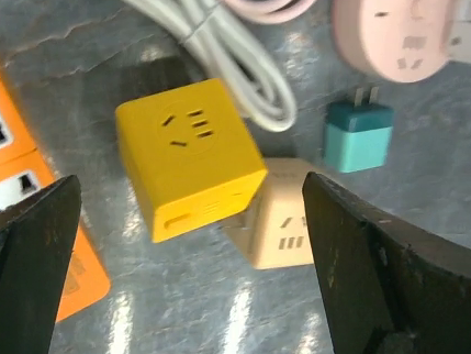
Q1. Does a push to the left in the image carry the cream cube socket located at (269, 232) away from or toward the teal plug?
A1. away from

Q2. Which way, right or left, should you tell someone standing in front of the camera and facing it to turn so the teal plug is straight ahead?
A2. left

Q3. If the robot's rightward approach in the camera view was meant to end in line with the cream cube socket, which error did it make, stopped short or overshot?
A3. stopped short

